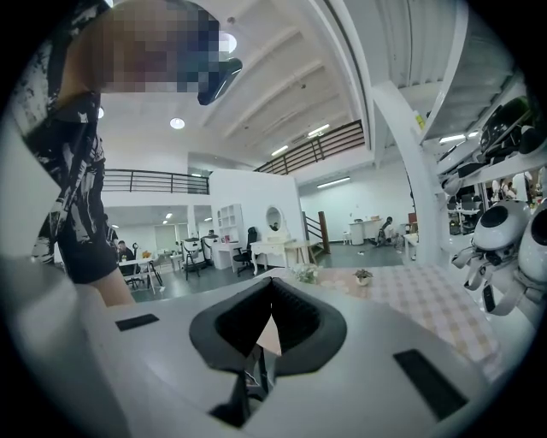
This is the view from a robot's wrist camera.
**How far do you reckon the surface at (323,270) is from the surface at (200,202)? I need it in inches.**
209.2 inches.

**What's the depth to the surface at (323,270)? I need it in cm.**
79.9 centimeters.

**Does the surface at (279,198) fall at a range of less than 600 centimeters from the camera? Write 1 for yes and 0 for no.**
1

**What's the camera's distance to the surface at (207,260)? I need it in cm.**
409.1 centimeters.

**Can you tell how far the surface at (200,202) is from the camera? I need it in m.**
4.850 meters.

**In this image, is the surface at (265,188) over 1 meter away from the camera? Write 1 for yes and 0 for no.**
1

